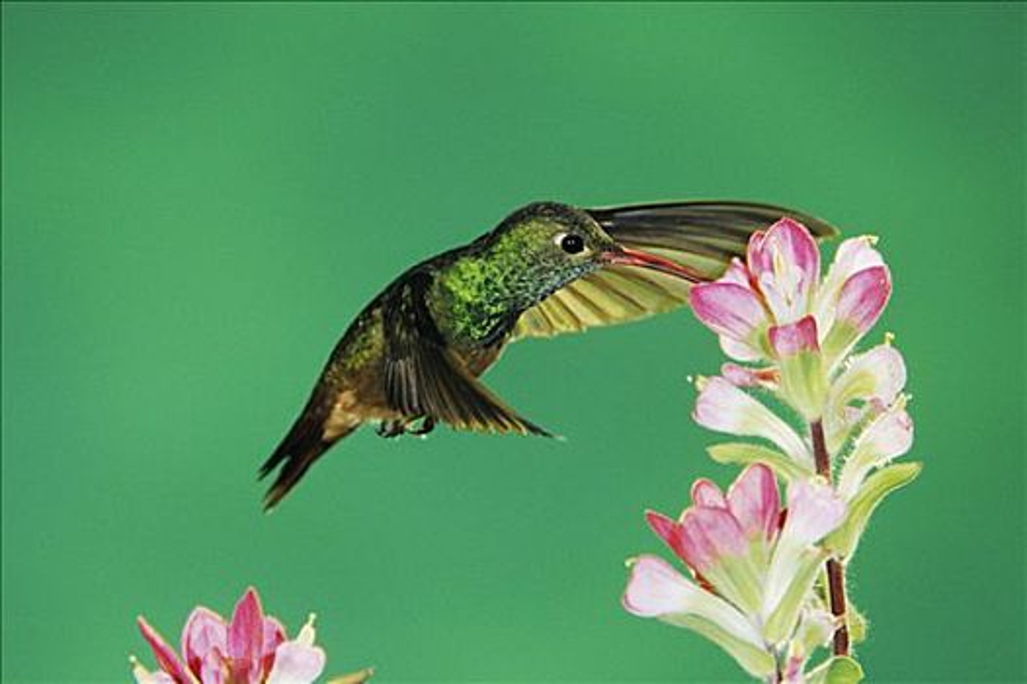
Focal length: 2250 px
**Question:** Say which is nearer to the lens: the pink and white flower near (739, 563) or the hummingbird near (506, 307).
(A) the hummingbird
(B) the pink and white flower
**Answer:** B

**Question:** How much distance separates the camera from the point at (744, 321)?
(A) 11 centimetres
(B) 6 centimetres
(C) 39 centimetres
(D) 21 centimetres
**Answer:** C

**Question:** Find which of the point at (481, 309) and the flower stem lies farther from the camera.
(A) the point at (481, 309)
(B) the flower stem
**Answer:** A

